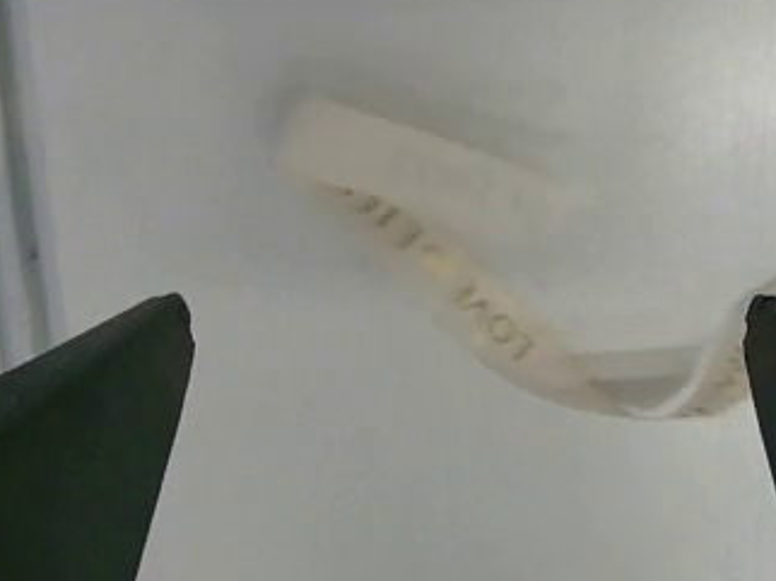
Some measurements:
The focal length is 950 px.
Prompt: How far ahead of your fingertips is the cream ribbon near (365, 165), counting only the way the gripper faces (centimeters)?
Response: 12.9 cm

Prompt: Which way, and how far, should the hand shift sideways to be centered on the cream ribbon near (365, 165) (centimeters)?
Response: 3.5 cm to the left

